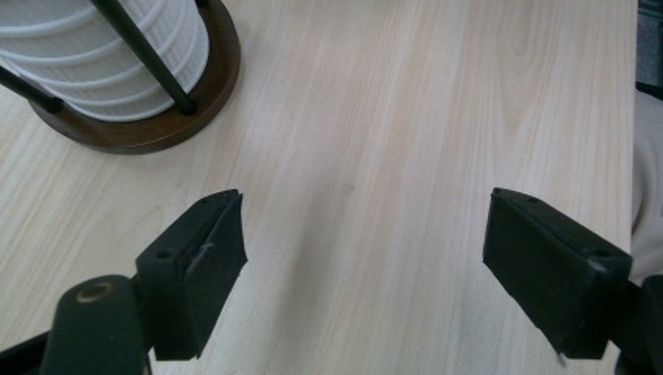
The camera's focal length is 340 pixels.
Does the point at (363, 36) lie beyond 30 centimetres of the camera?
No.
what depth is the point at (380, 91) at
Around 19.0 centimetres.
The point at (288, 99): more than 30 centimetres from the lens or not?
No.
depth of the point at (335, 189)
Estimated at 17.3 centimetres.
